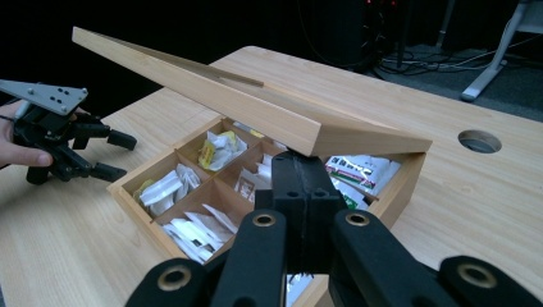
Prompt: From the point at x=27, y=216, how far is the point at x=80, y=278, in cm? A rough figure will do. Use a full sentence.
Response: The point at x=27, y=216 and the point at x=80, y=278 are 15 cm apart.

Prompt: Which is nearer to the camera, would you say: the point at x=464, y=228 or the point at x=445, y=129? Use a full sentence.
Response: Of the point at x=464, y=228 and the point at x=445, y=129, nearest the camera position is the point at x=464, y=228.

Prompt: How far from the camera would you say the point at x=27, y=216 is, in cm? A rough figure will do. Use a full sentence.
Response: The point at x=27, y=216 has a depth from the camera of 37 cm.

Prompt: Of the point at x=386, y=32 and the point at x=33, y=133, which one is farther from the camera? Use a full sentence.
Response: Between the point at x=33, y=133 and the point at x=386, y=32, the object deeper in the scene is the point at x=386, y=32.

Prompt: how far is the point at x=33, y=133 from the point at x=471, y=101 in real life
Give it in cm. A rough figure will do. Use a full sentence.
Response: The actual distance between the point at x=471, y=101 and the point at x=33, y=133 is close to 182 cm.

Prompt: From the camera's point of view, is the point at x=80, y=278 more than 10 cm away?
Response: Yes

Prompt: Can you tell how far the point at x=471, y=101 is from the camera, in cm? A rough figure will do. Use a full sentence.
Response: By my estimate, the point at x=471, y=101 is 150 cm from the camera.

